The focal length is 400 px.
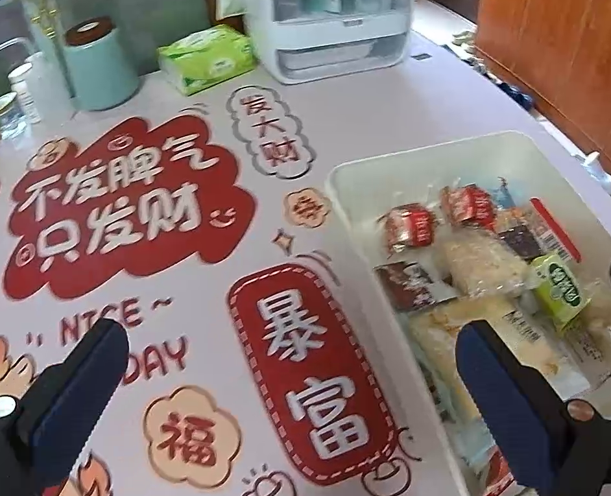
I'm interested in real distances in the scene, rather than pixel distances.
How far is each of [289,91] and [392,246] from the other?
0.310m

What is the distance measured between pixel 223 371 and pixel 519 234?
11.43 inches

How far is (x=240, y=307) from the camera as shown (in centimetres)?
35.3

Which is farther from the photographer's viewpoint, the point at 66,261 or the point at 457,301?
the point at 66,261

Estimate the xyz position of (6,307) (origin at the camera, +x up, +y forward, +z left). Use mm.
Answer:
(-73, 340, 321)

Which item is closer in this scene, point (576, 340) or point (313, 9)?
point (576, 340)

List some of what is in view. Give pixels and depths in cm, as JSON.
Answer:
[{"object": "white rectangular bin", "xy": [424, 155], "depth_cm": 35.7}, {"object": "green packet", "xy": [558, 292], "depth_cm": 28.6}]

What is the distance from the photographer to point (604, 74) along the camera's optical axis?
1236 mm

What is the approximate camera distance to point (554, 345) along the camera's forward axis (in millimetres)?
272

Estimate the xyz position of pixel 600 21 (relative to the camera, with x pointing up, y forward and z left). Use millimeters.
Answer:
(900, 1123, -1265)

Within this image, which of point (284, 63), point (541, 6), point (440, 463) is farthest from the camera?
point (541, 6)

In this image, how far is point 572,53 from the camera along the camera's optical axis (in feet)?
4.422

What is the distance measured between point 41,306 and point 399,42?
0.620m

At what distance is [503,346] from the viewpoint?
0.303 ft

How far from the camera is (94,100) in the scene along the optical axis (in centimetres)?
52.3

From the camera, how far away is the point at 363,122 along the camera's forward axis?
0.509m

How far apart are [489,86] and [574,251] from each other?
0.376 meters

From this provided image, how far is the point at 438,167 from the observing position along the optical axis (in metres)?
0.374
